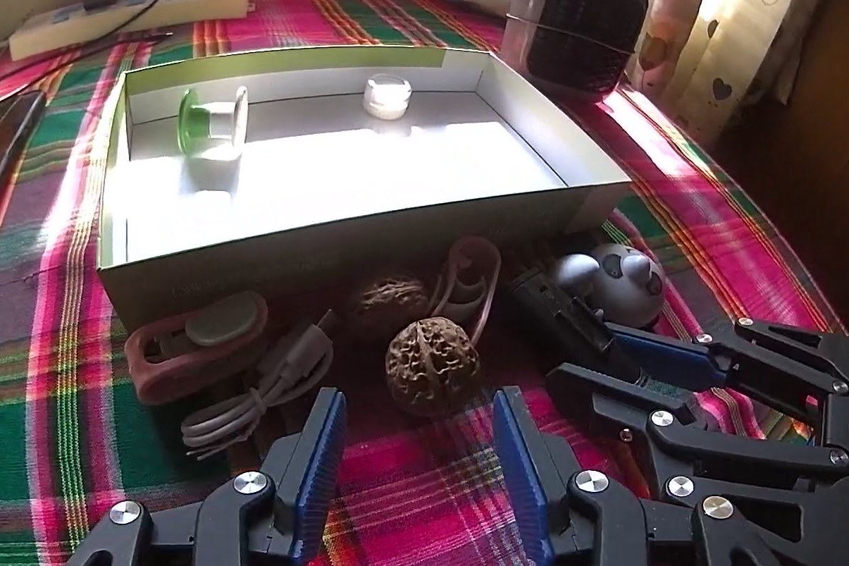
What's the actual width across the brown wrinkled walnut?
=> 2.9 cm
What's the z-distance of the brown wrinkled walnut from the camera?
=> 12.5 cm
